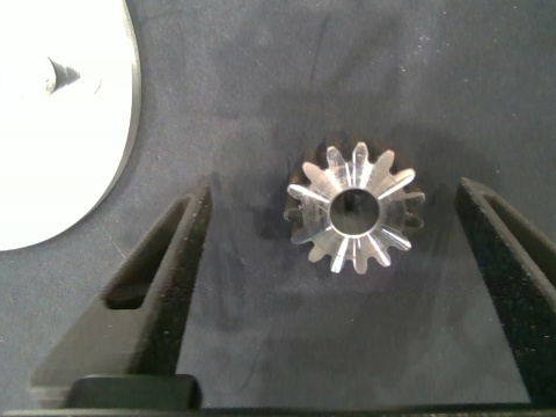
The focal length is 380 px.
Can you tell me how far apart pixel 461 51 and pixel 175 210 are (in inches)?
3.99

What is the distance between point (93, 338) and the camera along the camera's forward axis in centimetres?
7.1

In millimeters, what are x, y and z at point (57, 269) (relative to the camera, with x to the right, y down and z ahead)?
(-90, 25, 159)

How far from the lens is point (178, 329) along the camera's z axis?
0.295 ft

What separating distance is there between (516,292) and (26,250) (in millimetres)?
173

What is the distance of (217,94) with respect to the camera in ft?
0.421

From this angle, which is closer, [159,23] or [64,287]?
[159,23]

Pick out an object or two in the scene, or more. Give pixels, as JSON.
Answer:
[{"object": "gear", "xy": [352, 209]}]

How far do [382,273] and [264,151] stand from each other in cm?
6.6

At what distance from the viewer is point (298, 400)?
172 millimetres

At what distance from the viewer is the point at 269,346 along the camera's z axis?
0.532ft

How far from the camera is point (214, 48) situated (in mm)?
124

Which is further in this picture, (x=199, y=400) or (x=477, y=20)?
(x=477, y=20)

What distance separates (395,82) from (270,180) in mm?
54

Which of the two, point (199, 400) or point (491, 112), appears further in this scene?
point (491, 112)

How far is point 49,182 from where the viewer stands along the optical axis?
5.46 inches

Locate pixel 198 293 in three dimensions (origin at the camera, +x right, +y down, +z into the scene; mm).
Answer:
(-32, 35, 156)

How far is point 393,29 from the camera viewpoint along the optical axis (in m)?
0.116
